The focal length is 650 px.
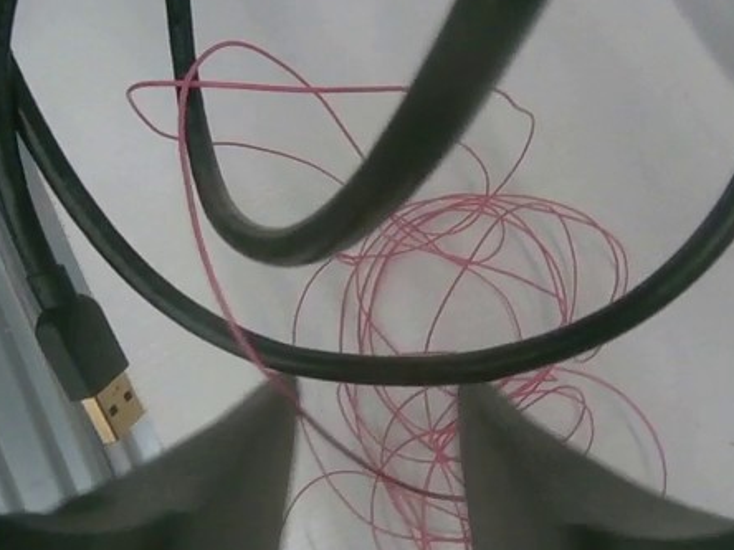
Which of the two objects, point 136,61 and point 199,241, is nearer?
point 199,241

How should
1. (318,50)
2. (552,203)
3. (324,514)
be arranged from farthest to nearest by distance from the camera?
1. (318,50)
2. (552,203)
3. (324,514)

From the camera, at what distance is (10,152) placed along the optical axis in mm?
130

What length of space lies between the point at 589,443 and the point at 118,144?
306 mm

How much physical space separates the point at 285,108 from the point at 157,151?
0.250 ft

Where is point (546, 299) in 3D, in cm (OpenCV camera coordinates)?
(9.5, 1.3, 34.0)

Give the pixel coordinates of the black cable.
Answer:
(392, 367)

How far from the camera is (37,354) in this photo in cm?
35.7

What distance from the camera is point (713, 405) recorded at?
323 millimetres

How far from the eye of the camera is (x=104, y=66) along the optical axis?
38.9 centimetres

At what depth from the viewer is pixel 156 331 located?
35.4 cm

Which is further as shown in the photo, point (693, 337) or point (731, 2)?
point (731, 2)

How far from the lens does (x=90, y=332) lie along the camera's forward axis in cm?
13.6

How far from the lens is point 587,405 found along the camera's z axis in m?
0.328

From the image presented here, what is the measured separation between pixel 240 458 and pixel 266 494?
0.084 ft

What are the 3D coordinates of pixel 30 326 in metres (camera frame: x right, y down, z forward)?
(-0.185, 0.028, 0.361)

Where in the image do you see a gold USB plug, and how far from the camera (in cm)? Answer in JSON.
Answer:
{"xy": [98, 380], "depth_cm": 13.6}

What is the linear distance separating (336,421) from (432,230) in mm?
114

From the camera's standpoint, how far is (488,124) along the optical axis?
0.362 metres
